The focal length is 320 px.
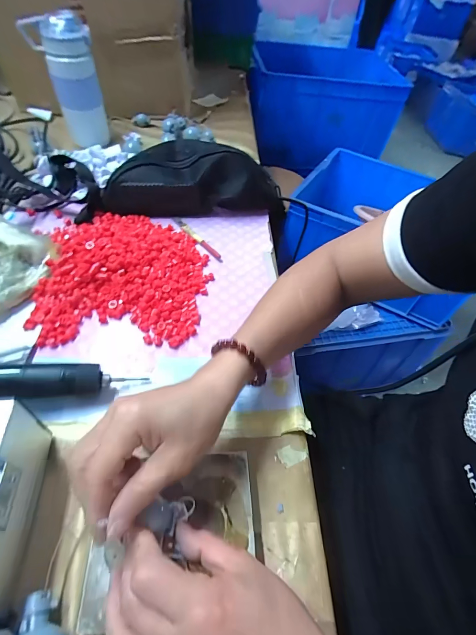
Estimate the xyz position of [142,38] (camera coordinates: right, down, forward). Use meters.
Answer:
(-0.218, -0.634, 0.732)

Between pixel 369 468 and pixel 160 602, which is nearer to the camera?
pixel 160 602

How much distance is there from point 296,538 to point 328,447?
132 millimetres

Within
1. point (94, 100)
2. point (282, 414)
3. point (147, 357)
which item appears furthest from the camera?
point (94, 100)

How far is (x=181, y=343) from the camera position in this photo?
36.2 cm

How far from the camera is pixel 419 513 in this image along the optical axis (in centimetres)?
29.1

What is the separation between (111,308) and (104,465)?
0.784ft

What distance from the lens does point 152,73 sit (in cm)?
78.5

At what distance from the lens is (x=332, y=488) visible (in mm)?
342

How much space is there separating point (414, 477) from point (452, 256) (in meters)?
0.221

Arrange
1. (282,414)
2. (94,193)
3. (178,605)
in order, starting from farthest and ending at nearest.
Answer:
(94,193) → (282,414) → (178,605)

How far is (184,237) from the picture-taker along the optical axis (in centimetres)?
48.2

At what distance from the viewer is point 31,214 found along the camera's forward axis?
1.717 ft

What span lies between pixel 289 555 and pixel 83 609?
14.6 cm

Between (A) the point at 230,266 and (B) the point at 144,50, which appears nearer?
(A) the point at 230,266

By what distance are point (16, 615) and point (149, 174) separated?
50.4cm

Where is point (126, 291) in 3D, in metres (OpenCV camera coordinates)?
(-0.136, -0.032, 0.392)

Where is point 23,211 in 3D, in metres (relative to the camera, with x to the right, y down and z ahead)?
(-0.350, -0.172, 0.526)

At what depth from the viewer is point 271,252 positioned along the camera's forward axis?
469 millimetres

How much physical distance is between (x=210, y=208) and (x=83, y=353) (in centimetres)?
30.6

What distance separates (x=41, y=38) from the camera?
602 millimetres

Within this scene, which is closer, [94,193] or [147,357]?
[147,357]

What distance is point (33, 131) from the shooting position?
61.6cm
